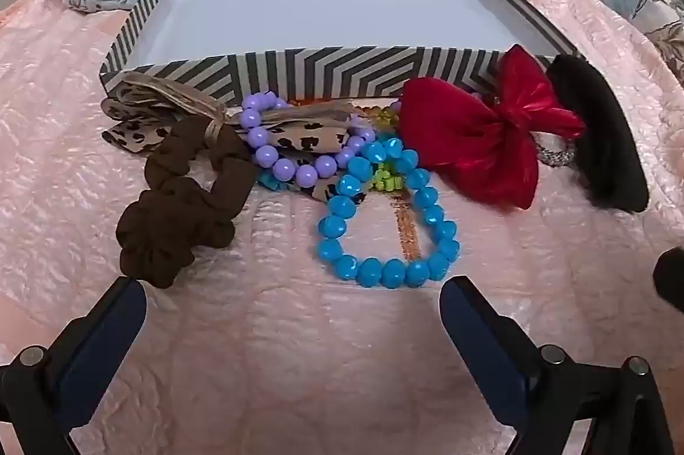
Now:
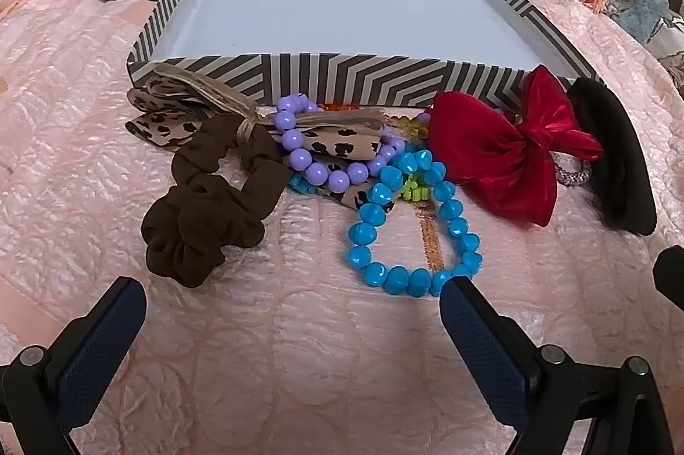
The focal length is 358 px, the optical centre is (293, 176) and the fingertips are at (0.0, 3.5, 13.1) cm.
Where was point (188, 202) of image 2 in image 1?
[157, 205]
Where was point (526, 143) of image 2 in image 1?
[503, 125]
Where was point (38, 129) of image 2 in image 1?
[21, 144]
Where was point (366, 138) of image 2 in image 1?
[332, 130]
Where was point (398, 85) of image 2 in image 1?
[369, 75]
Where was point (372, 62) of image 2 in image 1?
[339, 54]
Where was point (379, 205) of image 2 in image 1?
[348, 197]
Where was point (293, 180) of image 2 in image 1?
[263, 177]
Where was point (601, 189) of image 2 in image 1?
[587, 167]
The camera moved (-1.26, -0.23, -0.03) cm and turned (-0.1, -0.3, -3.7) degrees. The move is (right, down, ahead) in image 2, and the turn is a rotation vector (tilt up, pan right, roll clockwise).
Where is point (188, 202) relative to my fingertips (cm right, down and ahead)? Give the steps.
In image 1: (157, 205)
Lens distortion: too large to triangulate
Depth ~ 13.1 cm
Right of the camera ~ -4.0 cm
Down from the camera ~ 1.0 cm
Offset = (right, down, depth) - fingertips = (-4.0, 1.0, 13.1) - (0.0, 3.5, 13.1) = (-4.0, -2.5, 0.0) cm
Between the fingers? no
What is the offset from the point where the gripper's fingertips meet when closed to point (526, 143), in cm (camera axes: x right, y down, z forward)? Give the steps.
In image 1: (503, 125)
Lens distortion: too large to triangulate
Depth ~ 15.5 cm
Right of the camera ~ 12.0 cm
Down from the camera ~ -1.7 cm
Offset = (right, down, depth) - fingertips = (12.0, -1.7, 15.5) - (0.0, 3.5, 13.1) = (12.0, -5.2, 2.4) cm
Between the fingers? no
